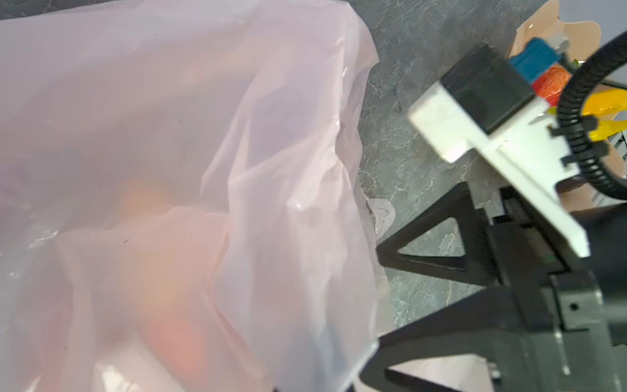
[request] Can you tell if the spot at [134, 249] is more than 0.2 metres away from the camera? (yes/no)
[reply] Yes
[request] Can you tell if the spot at [20, 311] is more than 0.54 metres away from the camera? (yes/no)
[reply] No
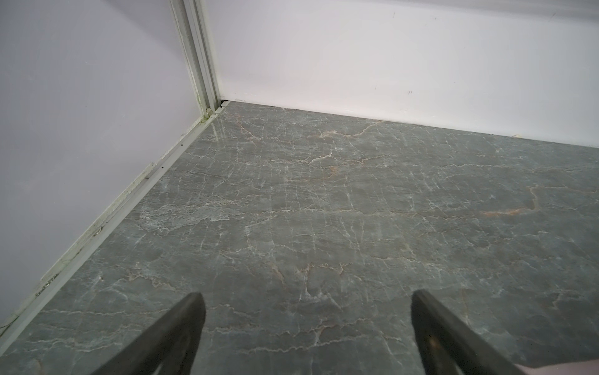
[request] Can you tell if the spot at [404, 314] is more than 0.11 metres away from the camera? (yes/no)
[reply] Yes
[request] Can you tell if the spot at [96, 244] is more than 0.4 metres away from the camera? (yes/no)
[reply] No
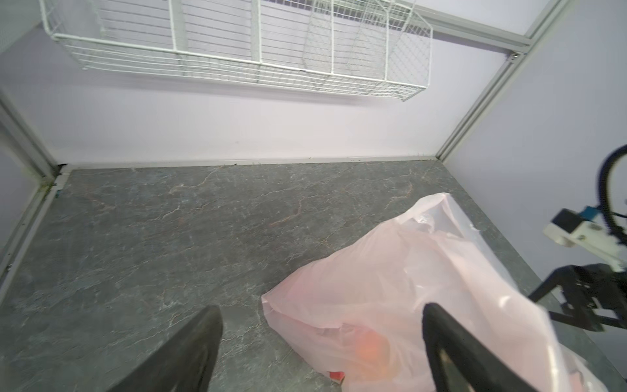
[request] Can you tell if the spot at [428, 29] is more than 0.9 metres away from the camera? (yes/no)
[reply] No
[request] Can you tell if the spot at [467, 126] is more than 1.9 metres away from the camera? (yes/no)
[reply] No
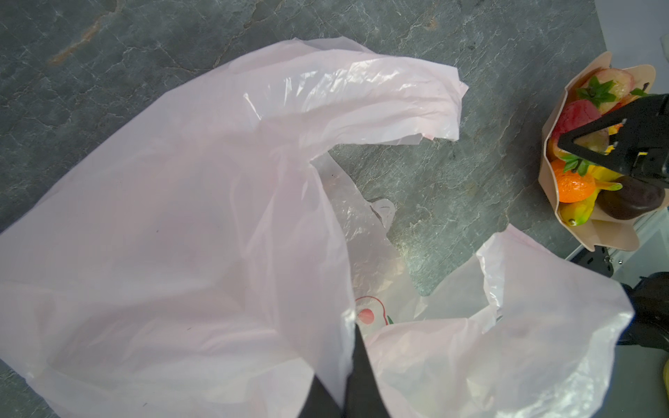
[request] Can you tell if the spot at [125, 59] is more than 0.4 metres away from the camera? (yes/no)
[reply] No
[request] Can you tell if the spot at [605, 202] is more than 0.2 metres away from the camera? (yes/no)
[reply] Yes
